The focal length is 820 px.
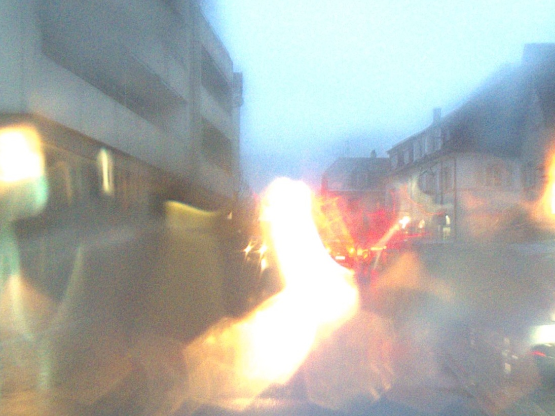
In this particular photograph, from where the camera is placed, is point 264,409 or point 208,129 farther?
point 208,129

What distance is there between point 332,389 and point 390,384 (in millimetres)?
688

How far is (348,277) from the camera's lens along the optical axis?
45.9 m

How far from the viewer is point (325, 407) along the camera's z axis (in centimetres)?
763

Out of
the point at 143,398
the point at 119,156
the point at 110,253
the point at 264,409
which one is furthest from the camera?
the point at 110,253

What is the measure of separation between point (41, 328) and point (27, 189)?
25.9 feet

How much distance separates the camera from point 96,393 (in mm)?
8378

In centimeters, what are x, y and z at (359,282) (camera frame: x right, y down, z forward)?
(460, 402, 4600)

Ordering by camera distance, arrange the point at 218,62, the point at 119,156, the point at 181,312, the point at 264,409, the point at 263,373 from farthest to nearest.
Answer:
the point at 218,62
the point at 181,312
the point at 119,156
the point at 263,373
the point at 264,409

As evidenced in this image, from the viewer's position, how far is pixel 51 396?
797 centimetres

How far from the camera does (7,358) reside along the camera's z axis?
1274cm

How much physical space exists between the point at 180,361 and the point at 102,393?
6.64 ft

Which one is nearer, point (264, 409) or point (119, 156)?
point (264, 409)

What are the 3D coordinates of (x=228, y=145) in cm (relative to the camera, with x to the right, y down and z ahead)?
(-268, -329, 4601)

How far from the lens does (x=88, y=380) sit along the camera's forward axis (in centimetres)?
920

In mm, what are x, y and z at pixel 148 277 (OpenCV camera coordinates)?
(-4215, 2204, 27350)

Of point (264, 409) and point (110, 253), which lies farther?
point (110, 253)

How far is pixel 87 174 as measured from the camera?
26.0 m

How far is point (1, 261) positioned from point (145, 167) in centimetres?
703

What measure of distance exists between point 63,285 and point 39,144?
14.7 feet

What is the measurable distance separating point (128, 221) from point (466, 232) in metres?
31.7

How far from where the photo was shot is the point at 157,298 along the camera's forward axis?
2268 centimetres

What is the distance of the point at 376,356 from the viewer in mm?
10705
